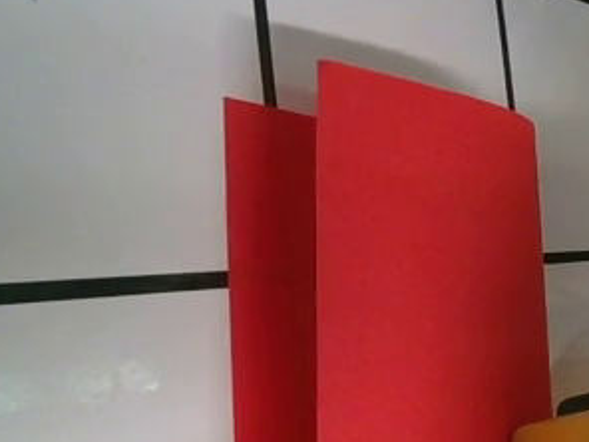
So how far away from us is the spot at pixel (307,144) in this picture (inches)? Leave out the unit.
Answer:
7.9
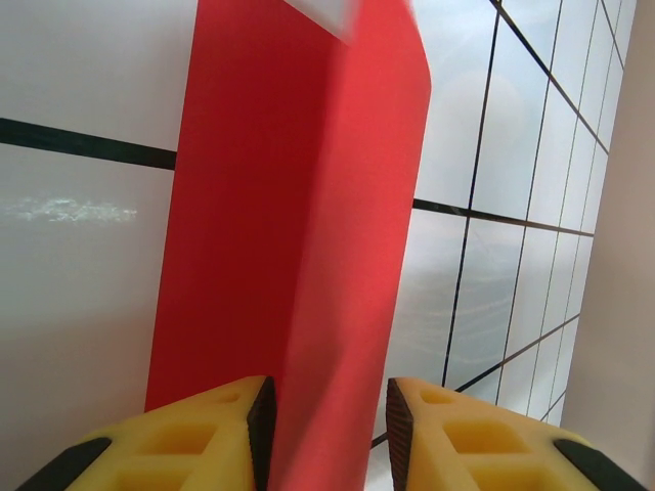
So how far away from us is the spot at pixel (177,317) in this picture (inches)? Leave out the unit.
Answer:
3.4
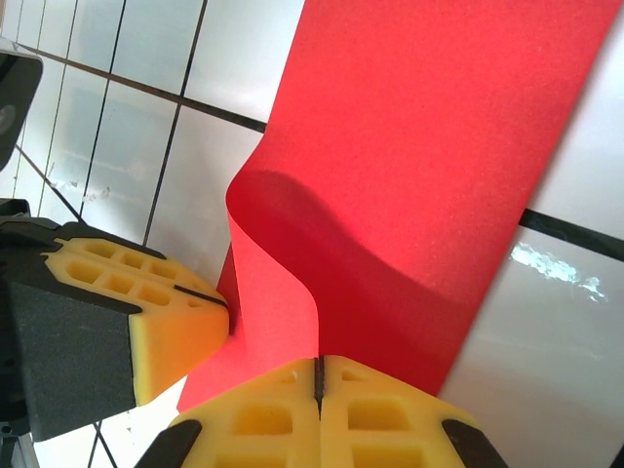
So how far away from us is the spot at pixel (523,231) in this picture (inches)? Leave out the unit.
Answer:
3.4
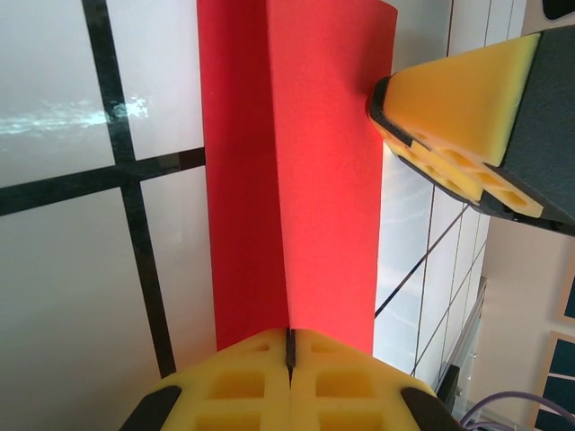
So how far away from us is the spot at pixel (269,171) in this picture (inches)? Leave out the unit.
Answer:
3.5
